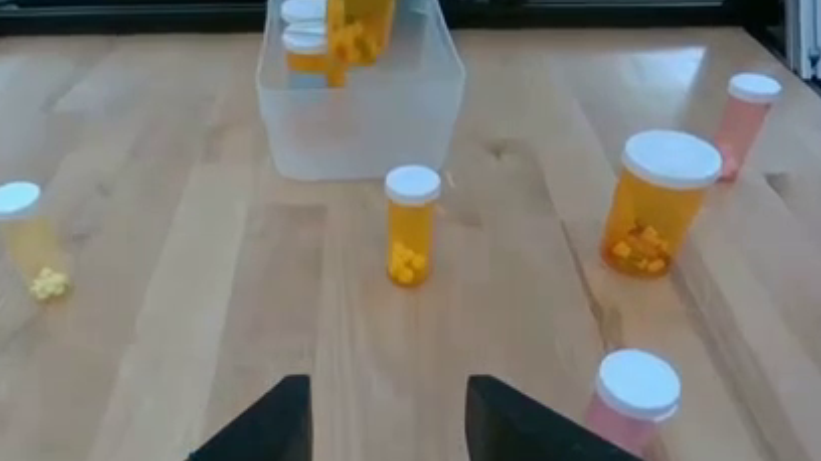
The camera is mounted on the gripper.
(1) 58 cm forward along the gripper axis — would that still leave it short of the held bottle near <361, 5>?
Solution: No
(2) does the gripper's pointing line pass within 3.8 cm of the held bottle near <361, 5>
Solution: No
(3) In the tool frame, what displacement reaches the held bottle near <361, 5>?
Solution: Right 0.4 cm / up 8.4 cm / forward 29.8 cm
